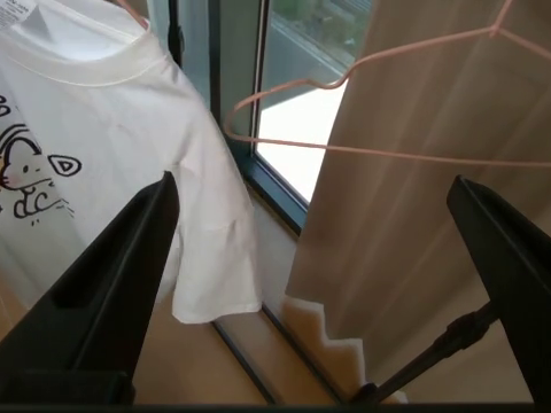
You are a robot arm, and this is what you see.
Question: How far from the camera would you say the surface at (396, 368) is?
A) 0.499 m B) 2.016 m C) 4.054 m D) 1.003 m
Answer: D

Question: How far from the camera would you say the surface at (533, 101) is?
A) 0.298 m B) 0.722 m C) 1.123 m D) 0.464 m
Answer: D

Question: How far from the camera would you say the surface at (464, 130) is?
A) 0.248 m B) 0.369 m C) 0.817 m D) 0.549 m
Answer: D

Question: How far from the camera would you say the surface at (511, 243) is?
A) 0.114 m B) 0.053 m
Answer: A

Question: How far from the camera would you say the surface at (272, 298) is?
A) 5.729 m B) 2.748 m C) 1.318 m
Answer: C

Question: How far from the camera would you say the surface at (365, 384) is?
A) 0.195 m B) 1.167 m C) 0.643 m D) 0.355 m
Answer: B

